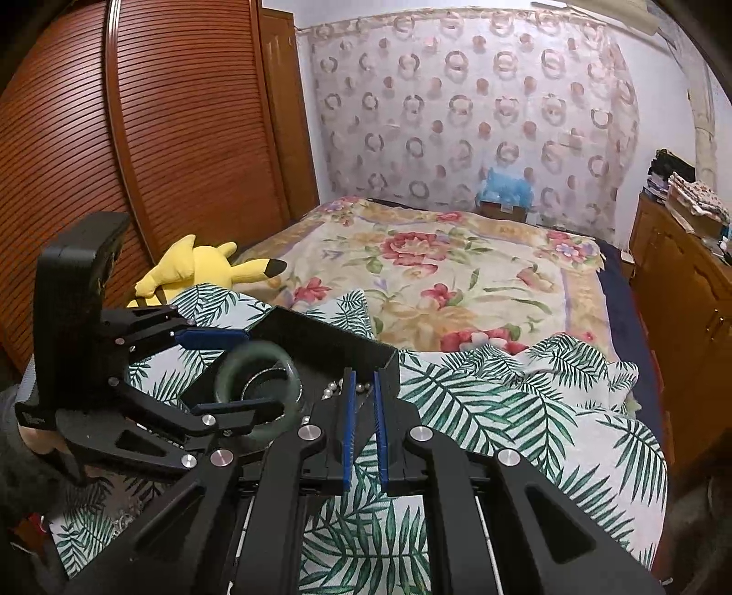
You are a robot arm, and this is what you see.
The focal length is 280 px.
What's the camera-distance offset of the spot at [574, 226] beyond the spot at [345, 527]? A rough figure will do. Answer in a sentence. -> That's about 128 centimeters.
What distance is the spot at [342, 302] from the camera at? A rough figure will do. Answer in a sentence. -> I'd say 72 centimeters.
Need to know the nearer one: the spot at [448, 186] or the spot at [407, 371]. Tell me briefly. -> The spot at [407, 371], I think.
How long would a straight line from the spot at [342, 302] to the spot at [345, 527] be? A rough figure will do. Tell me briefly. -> Roughly 60 centimeters in a straight line.
